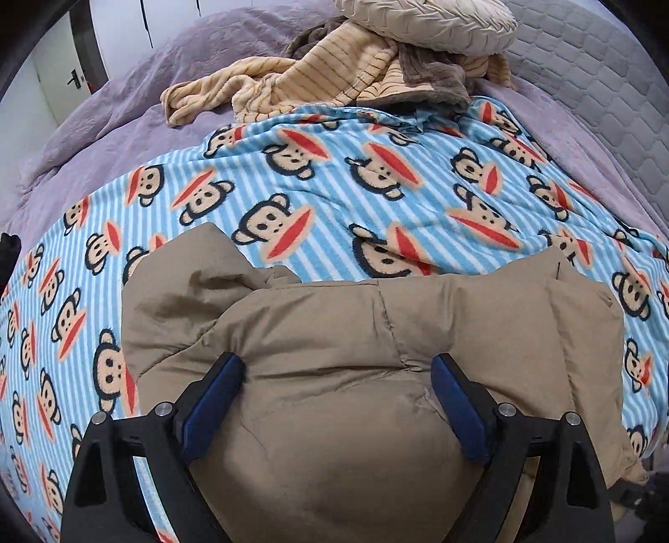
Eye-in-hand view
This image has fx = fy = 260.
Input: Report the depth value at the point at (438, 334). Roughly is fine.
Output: 11 cm.
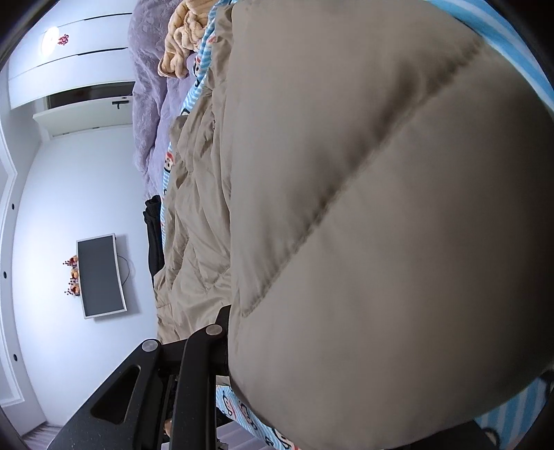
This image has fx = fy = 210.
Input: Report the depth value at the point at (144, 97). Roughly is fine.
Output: 66 cm.
